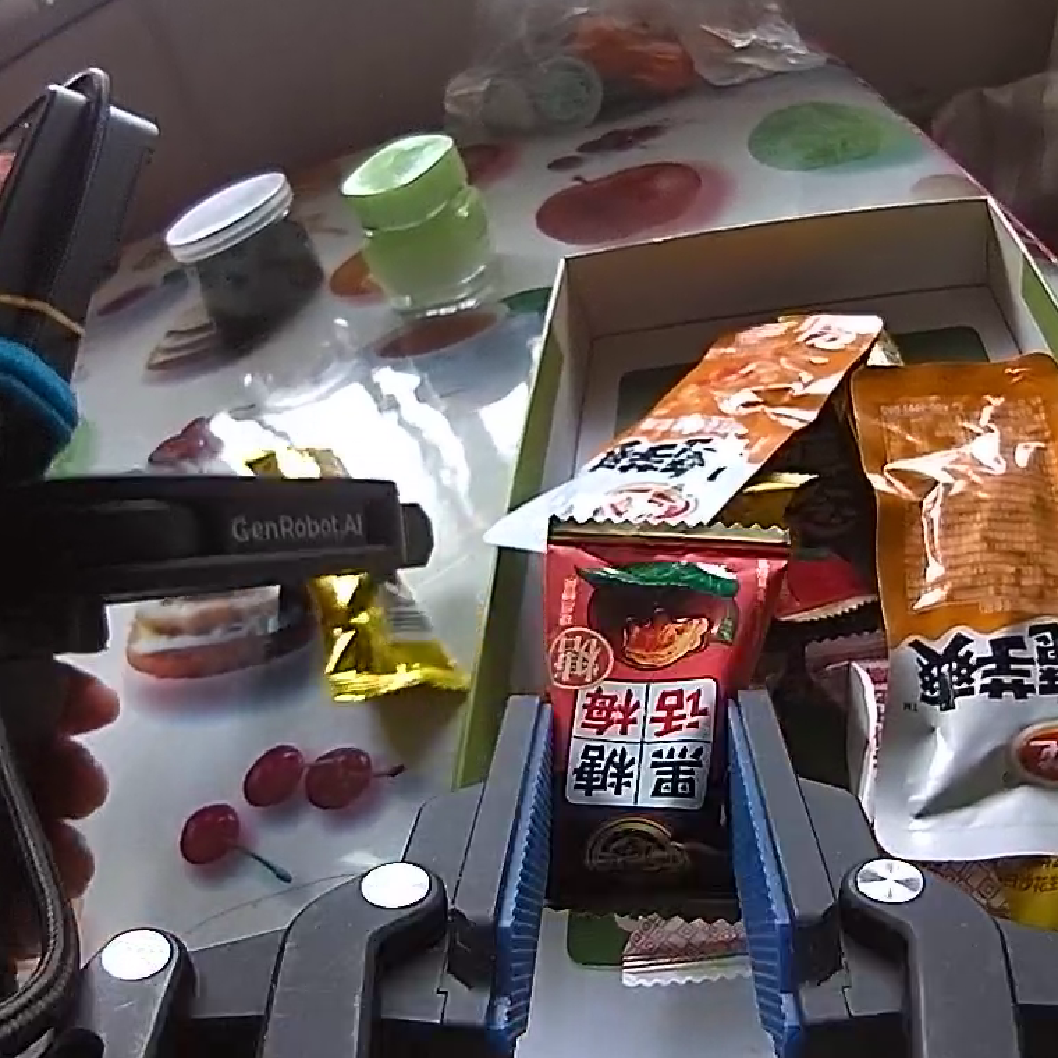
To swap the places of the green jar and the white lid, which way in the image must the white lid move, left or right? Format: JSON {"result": "right"}
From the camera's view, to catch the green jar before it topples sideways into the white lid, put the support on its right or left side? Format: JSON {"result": "left"}
